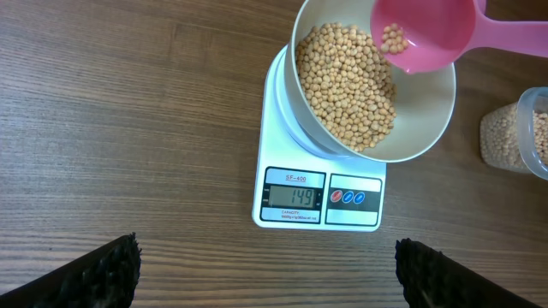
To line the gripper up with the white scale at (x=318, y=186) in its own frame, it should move 2 in right and 4 in down.
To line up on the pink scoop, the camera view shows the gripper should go up.
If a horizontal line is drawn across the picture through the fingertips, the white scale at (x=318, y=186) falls above it.
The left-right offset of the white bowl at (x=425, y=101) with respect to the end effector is 6 in right.
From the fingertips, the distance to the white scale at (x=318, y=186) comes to 8 in.
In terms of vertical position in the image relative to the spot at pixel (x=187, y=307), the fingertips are further up.
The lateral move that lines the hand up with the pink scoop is 5 in right.
